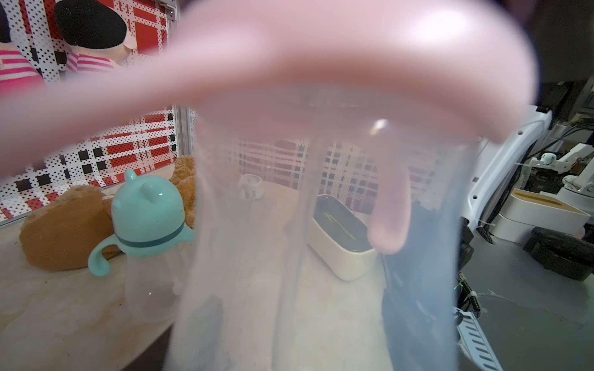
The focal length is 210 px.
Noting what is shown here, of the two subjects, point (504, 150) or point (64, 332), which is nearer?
point (64, 332)

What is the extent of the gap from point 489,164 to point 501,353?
26.5cm

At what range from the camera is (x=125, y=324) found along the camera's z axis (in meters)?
0.267

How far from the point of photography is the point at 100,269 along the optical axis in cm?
25.3

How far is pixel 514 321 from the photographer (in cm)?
35.9

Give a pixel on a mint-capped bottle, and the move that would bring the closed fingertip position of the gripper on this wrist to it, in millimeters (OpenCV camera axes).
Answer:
(146, 221), offset (-160, -13, 121)

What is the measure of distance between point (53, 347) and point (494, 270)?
2.499ft

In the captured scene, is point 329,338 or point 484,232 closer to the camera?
point 329,338

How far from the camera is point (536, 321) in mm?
366

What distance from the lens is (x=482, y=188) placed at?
1.071 ft

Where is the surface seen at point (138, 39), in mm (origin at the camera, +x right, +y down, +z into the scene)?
(-435, -362, 559)

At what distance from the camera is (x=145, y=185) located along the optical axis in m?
0.217

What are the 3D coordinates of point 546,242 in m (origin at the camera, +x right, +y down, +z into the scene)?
(0.614, 0.138, 0.518)

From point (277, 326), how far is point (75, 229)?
389mm

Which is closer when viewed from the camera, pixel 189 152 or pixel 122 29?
pixel 122 29

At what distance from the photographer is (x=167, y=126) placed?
0.715 metres

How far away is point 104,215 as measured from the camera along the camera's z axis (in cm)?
31.8

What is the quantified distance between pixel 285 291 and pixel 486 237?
2.339 ft
